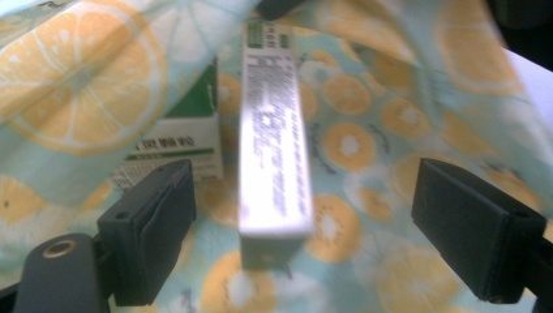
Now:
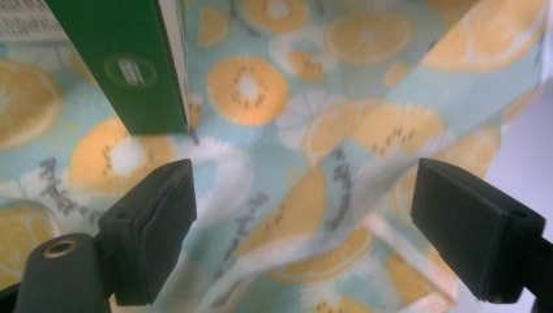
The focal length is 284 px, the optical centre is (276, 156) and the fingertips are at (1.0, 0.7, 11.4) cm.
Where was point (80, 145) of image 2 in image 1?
[206, 276]
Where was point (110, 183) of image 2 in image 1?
[228, 312]
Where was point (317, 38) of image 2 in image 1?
[384, 177]
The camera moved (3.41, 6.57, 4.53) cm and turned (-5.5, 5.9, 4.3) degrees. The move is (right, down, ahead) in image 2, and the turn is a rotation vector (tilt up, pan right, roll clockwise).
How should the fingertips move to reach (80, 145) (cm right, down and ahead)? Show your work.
In image 1: (206, 276)
Lens distortion: small
Corrected for the turn = (206, 276) rotated by (5.5, -5.9, -4.3) degrees = (186, 254)
Parallax in y = 254 - 145 = 109 px
Pixels from centre = 254 - 156 = 98 px
Depth = (focal length · move down - pixels from centre · move ahead) / parallax = (284 · 6.57 - 98 · 4.53) / 109 = (1865.88 - 443.94) / 109 = 1421.94 / 109 = 13.0 cm
Right of the camera ≈ -9.1 cm
Down from the camera ≈ -0.5 cm
Offset = (right, down, depth) - fingertips = (-9.1, -0.5, 13.0) - (1.0, 0.7, 11.4) = (-10.1, -1.2, 1.6) cm
Between the fingers? no
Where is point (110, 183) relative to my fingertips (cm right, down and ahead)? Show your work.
In image 1: (228, 312)
Lens distortion: small
Corrected for the turn = (228, 312) rotated by (5.5, -5.9, -4.3) degrees = (211, 285)
Parallax in y = 285 - 183 = 102 px
Pixels from centre = 285 - 156 = 129 px
Depth = (focal length · move down - pixels from centre · move ahead) / parallax = (284 · 6.57 - 129 · 4.53) / 102 = (1865.88 - 584.37) / 102 = 1281.51 / 102 = 12.6 cm
Right of the camera = (x - centre x) · depth / focal length = (110 - 276) · 12.6 / 284 = -7.4 cm
Down from the camera = (y - centre y) · depth / focal length = (183 - 156) · 12.6 / 284 = 1.2 cm
Offset = (right, down, depth) - fingertips = (-7.4, 1.2, 12.6) - (1.0, 0.7, 11.4) = (-8.4, 0.5, 1.2) cm
Between the fingers? no
